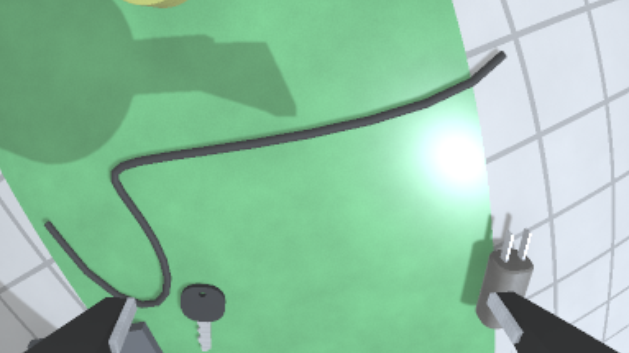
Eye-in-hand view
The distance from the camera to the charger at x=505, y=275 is 20.9 cm.
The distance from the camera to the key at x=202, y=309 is 21.7 cm.
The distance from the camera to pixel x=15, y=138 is 17.0 cm.
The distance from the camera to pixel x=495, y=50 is 18.7 cm.
